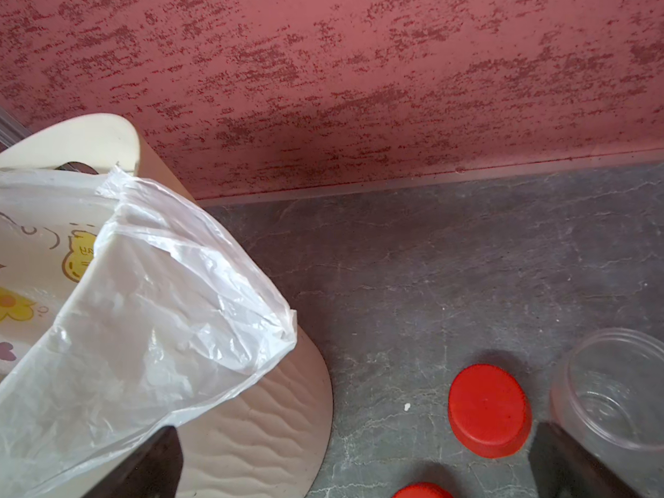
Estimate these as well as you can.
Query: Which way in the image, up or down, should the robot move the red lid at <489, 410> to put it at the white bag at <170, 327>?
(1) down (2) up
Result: (2) up
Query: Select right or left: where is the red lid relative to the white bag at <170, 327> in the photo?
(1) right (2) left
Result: (1) right
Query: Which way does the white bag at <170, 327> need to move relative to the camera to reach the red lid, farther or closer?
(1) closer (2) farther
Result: (2) farther
